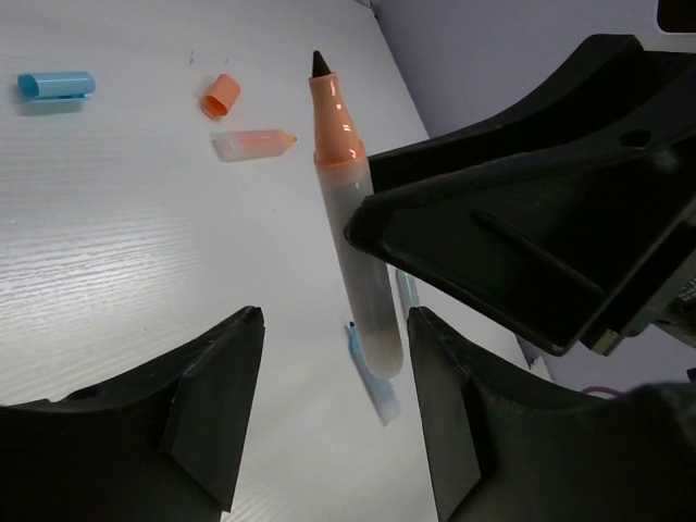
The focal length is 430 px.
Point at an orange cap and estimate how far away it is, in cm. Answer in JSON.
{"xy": [223, 92], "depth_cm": 38.4}
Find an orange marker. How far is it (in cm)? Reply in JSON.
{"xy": [342, 163], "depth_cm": 11.1}
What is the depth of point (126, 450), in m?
0.06
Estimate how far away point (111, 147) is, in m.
0.30
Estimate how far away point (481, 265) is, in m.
0.12
